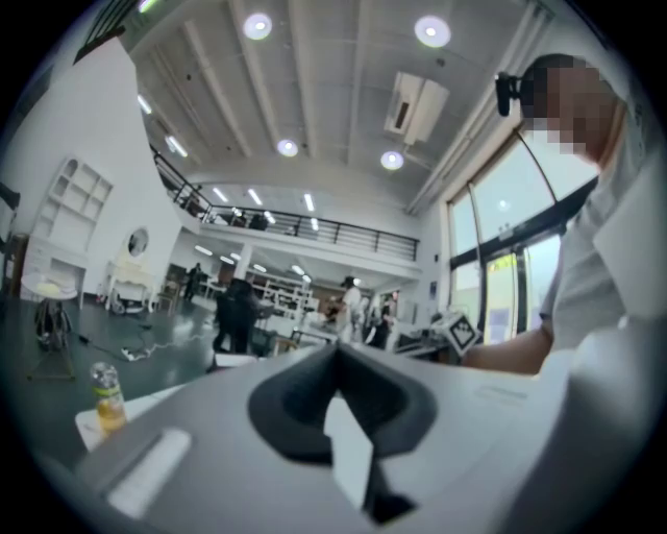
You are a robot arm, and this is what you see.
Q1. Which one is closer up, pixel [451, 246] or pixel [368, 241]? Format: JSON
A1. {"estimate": "pixel [451, 246]"}

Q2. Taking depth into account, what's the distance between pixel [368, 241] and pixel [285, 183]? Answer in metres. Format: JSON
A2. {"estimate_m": 3.66}

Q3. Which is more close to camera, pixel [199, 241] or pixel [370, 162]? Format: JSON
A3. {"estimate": "pixel [370, 162]"}

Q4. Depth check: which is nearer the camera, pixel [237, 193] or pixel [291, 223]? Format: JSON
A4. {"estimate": "pixel [291, 223]"}

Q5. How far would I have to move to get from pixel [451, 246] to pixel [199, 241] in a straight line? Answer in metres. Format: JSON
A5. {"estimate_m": 9.57}

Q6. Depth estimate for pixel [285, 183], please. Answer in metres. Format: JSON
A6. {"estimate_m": 5.16}

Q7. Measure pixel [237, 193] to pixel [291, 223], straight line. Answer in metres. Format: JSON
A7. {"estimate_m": 4.77}

